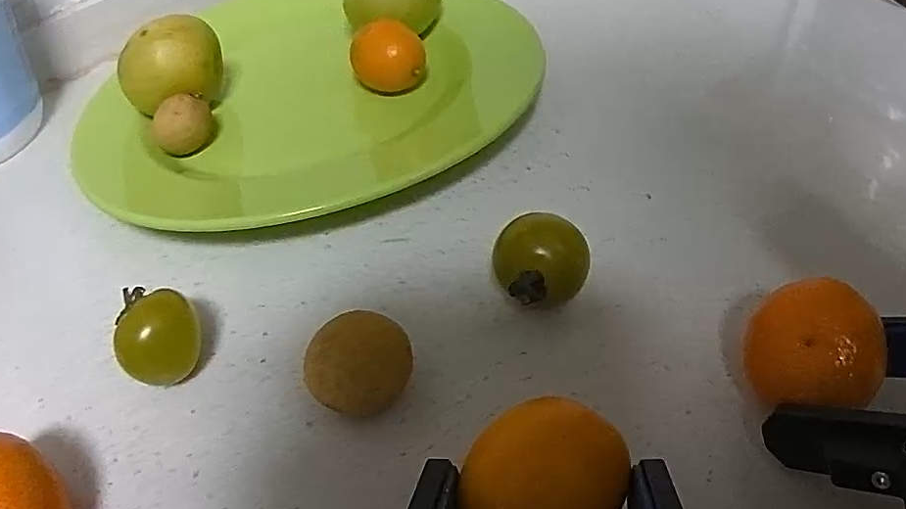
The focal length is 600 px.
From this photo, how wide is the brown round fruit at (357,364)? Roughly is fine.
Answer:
0.03 metres
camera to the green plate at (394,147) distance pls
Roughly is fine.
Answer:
0.21 metres
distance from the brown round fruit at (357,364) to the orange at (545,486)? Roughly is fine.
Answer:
0.06 metres
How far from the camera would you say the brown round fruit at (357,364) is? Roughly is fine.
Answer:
0.14 metres
